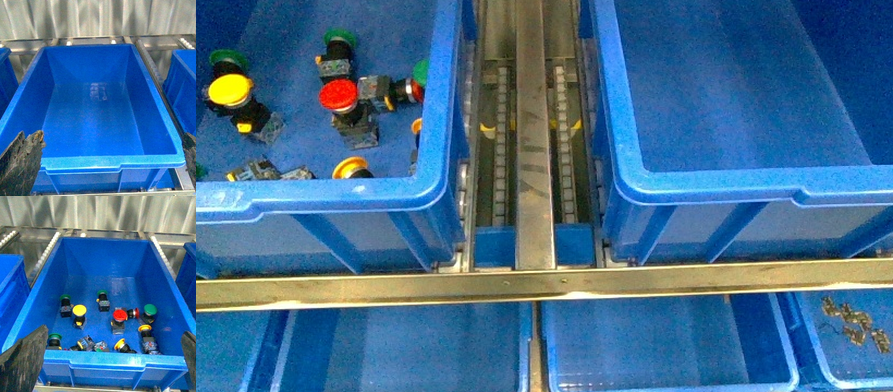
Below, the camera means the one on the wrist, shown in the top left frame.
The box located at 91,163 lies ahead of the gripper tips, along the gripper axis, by 0.10 metres.
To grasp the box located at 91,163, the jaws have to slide left.
